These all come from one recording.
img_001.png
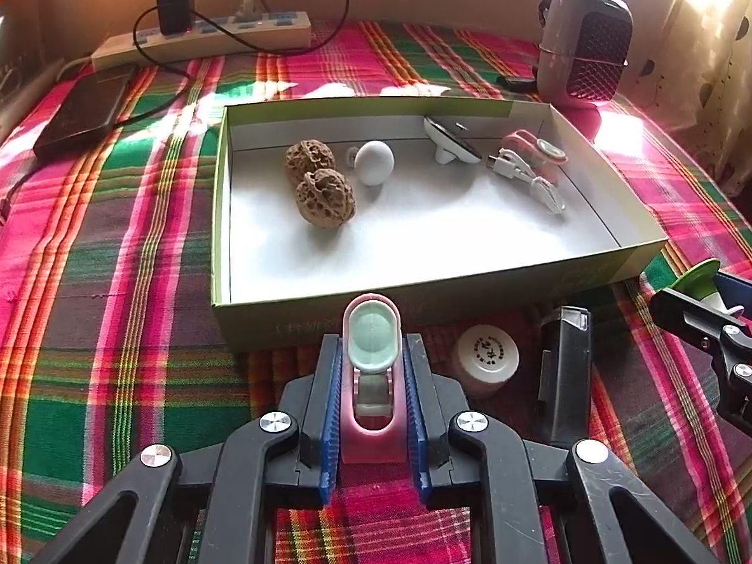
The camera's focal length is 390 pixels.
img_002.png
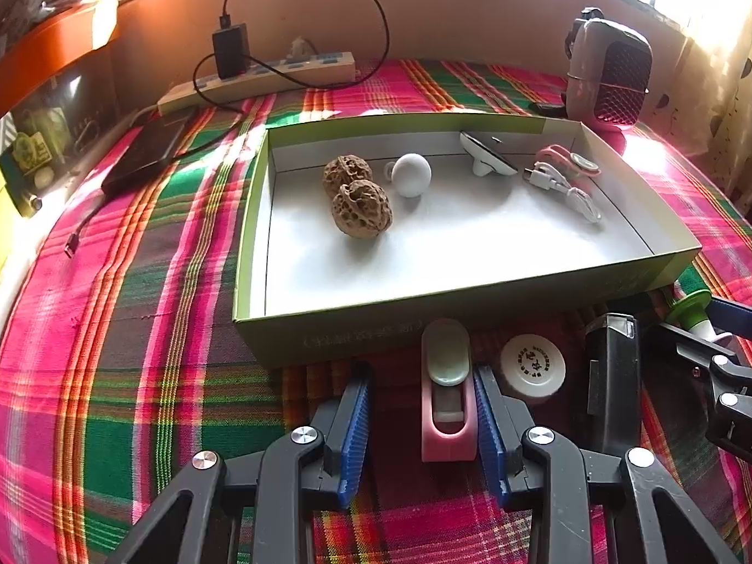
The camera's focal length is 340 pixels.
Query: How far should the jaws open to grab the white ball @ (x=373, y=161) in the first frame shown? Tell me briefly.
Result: Just about 2.4 centimeters.
